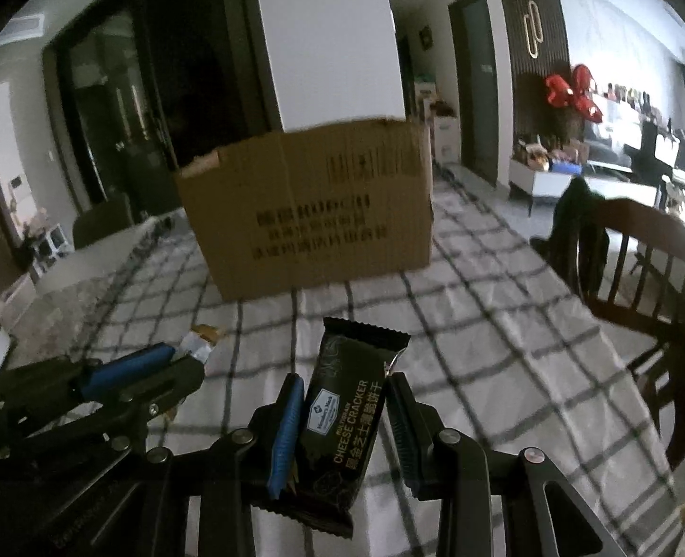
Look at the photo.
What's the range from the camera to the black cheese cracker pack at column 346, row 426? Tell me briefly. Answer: Somewhere near 98 millimetres.
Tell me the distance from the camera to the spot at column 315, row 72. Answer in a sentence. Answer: The camera is 1117 millimetres from the spot at column 315, row 72.
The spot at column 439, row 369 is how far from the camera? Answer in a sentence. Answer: It's roughly 203 millimetres from the lens.
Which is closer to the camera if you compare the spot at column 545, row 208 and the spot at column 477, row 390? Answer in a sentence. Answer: I'd say the spot at column 477, row 390.
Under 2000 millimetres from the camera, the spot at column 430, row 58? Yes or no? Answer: No
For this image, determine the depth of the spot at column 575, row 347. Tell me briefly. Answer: Approximately 186 millimetres.
